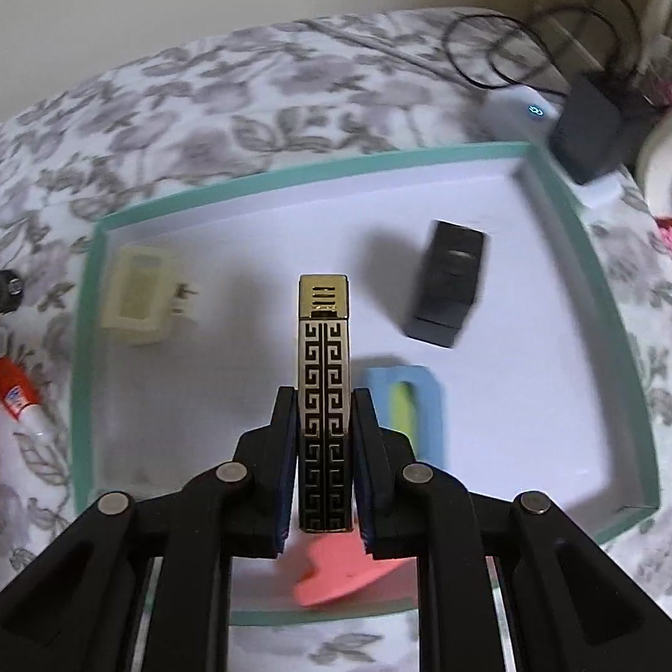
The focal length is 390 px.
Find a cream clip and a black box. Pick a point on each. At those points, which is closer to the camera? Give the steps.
Cream clip: pixel (142, 303), depth ≈ 19.8 cm
Black box: pixel (451, 291), depth ≈ 15.4 cm
Comparison: 15.4 < 19.8
Answer: black box
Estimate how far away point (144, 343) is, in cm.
21.1
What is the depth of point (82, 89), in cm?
36.5
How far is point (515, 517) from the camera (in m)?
0.062
